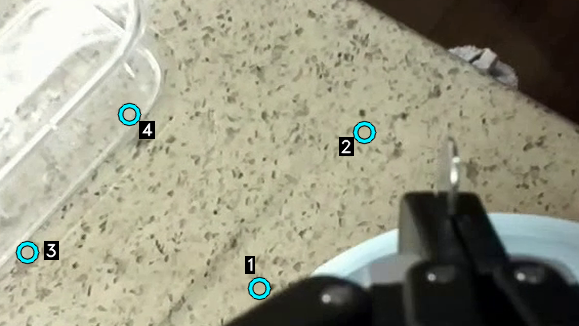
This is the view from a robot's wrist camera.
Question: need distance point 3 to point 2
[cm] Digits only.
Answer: 17

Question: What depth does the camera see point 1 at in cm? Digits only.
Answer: 33

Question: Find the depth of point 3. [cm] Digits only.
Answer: 36

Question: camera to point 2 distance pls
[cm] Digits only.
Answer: 34

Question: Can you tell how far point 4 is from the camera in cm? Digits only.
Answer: 37

